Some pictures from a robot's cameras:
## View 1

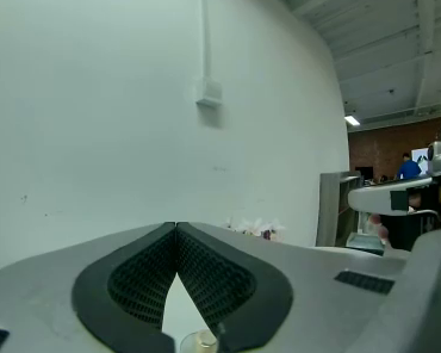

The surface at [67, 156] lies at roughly 32.7 cm from the camera.
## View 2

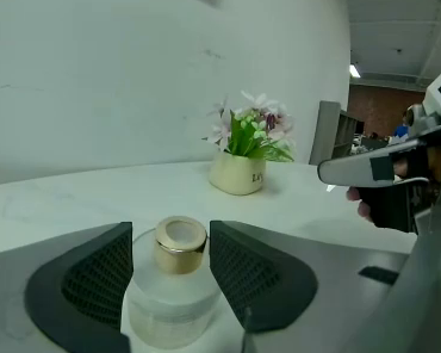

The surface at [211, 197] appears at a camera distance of 34.0 cm.
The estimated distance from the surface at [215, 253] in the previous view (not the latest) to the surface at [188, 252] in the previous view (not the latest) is 2.3 cm.
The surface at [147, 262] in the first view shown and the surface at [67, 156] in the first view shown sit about 41.1 cm from each other.
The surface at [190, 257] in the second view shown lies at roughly 9.3 cm from the camera.
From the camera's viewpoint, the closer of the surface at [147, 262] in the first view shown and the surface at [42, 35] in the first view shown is the surface at [147, 262] in the first view shown.
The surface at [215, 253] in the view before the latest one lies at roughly 8.6 cm from the camera.
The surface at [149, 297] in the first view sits 8.8 cm from the camera.
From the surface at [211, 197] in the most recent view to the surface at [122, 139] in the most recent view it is 23.1 cm.
